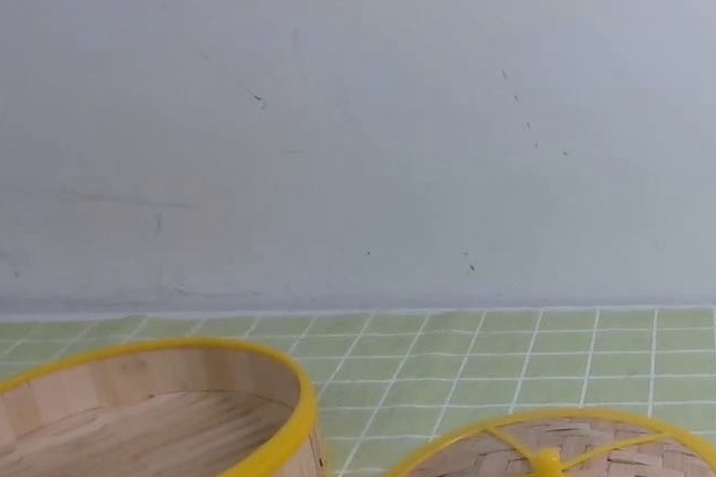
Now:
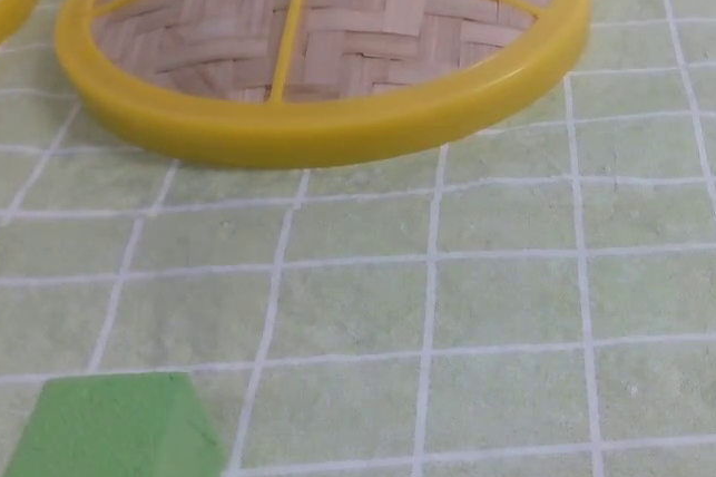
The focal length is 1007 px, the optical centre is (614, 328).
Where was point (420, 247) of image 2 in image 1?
out of view
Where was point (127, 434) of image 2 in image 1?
out of view
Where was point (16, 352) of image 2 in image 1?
out of view
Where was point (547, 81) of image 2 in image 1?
out of view
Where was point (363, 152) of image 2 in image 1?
out of view
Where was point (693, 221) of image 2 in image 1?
out of view
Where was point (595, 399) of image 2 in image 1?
out of view
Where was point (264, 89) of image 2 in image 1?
out of view
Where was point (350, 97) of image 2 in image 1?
out of view
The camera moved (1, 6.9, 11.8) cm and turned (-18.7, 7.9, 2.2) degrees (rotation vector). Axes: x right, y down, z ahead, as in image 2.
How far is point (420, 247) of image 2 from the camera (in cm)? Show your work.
Match in image 1: out of view, so can't triangulate
Estimated depth ≈ 33.6 cm
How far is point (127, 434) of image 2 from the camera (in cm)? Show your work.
Match in image 1: out of view, so can't triangulate
Estimated depth ≈ 23.5 cm
